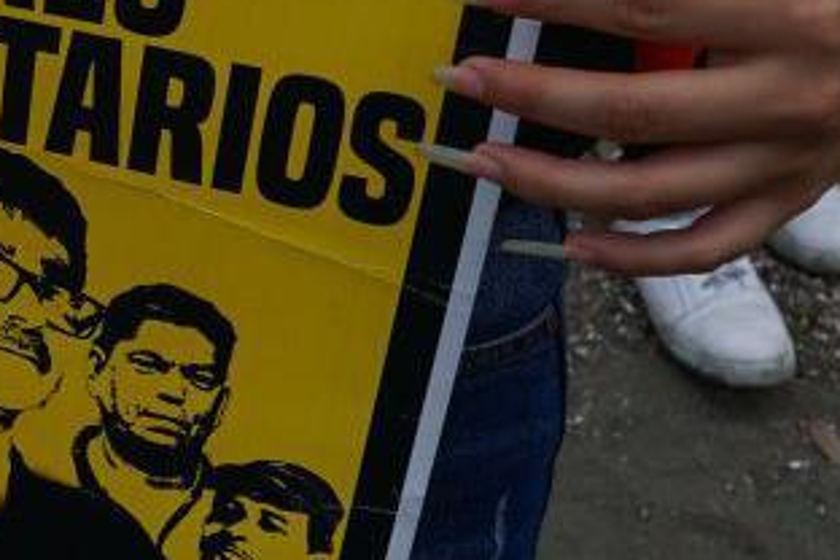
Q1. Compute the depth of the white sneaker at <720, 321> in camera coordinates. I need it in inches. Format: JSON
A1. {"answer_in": 58.8}

